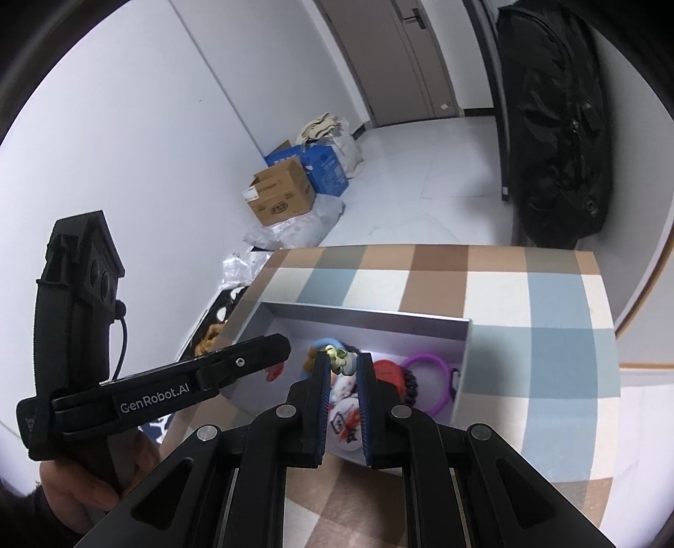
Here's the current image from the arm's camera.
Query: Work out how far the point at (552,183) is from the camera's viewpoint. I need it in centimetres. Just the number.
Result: 26.0
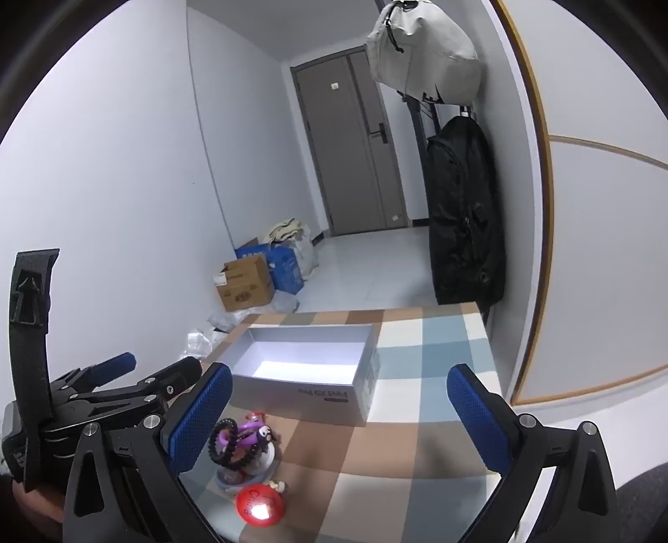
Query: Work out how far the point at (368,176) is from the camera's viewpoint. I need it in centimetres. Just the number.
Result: 234.5
